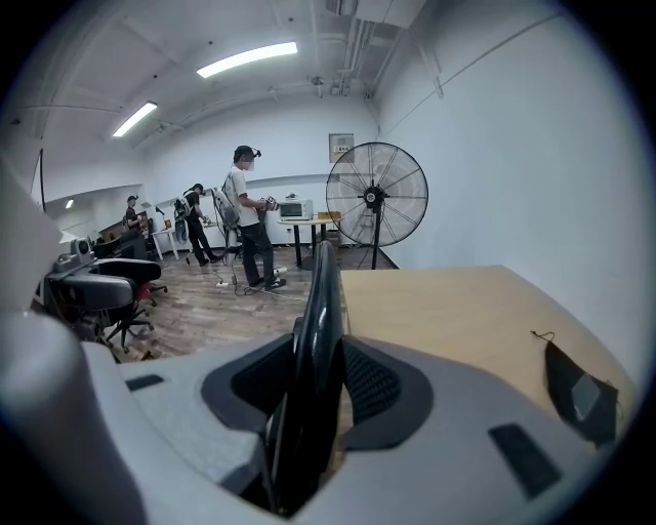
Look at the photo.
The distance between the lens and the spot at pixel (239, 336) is 1.20 m.
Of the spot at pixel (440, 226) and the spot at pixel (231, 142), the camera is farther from the spot at pixel (231, 142).
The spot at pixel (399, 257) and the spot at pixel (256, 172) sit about 3.04 m from each other.
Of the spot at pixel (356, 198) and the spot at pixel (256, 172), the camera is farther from the spot at pixel (256, 172).
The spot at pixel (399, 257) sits 2.12 m from the camera.
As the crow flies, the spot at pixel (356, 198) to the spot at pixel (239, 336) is 1.54 m.
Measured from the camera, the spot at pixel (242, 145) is 2.48 m away.
